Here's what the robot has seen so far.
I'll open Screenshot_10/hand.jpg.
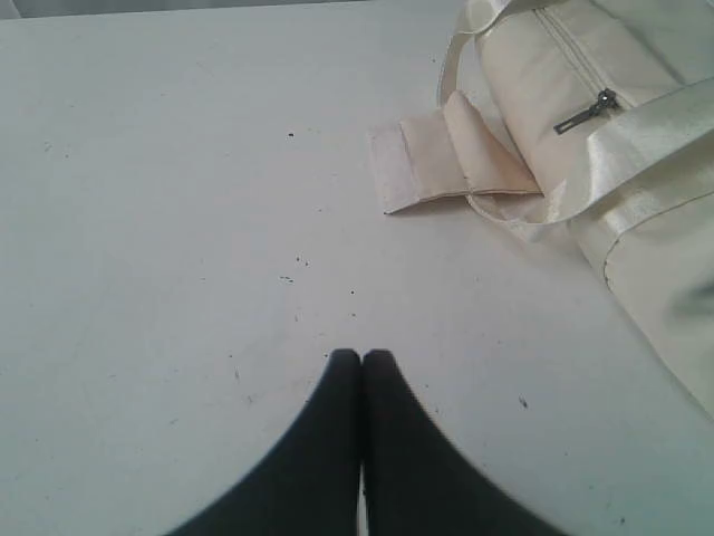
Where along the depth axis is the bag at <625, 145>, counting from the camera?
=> About 263 mm.
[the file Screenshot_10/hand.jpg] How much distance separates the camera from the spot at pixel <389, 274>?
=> Its depth is about 321 mm.
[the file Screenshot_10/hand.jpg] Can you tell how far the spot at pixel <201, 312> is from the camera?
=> The depth is 306 mm.
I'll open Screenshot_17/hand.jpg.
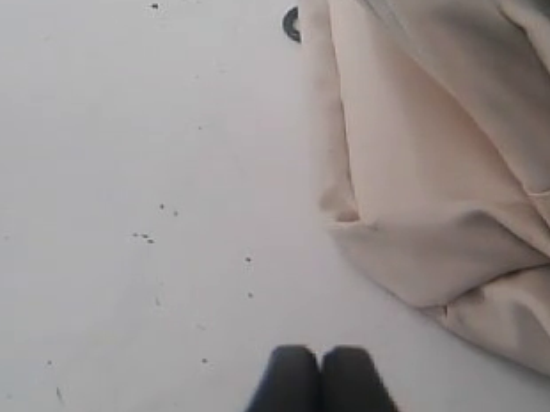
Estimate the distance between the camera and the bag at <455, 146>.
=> Estimated at 277 mm.
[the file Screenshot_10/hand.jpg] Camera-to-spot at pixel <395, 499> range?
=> Around 66 mm.
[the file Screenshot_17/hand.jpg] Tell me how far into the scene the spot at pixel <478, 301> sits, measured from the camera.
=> It's roughly 271 mm from the lens.
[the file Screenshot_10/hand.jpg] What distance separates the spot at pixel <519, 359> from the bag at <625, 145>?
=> It comes to 115 mm.
